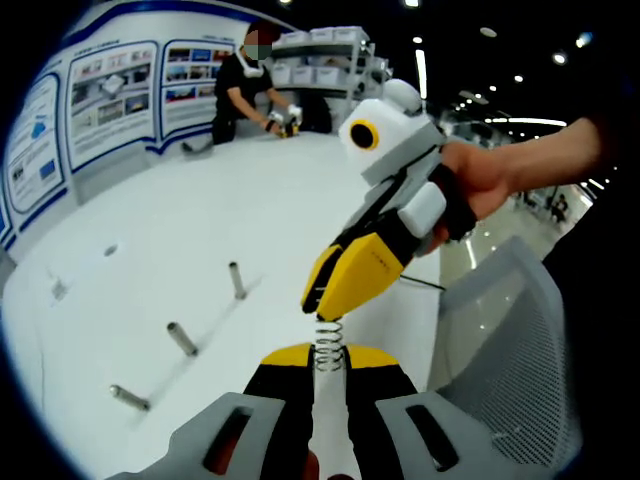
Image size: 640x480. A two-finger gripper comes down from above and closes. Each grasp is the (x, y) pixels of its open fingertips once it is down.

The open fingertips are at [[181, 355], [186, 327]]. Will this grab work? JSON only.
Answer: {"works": true}

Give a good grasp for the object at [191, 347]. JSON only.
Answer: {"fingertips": [[171, 350], [194, 330]]}

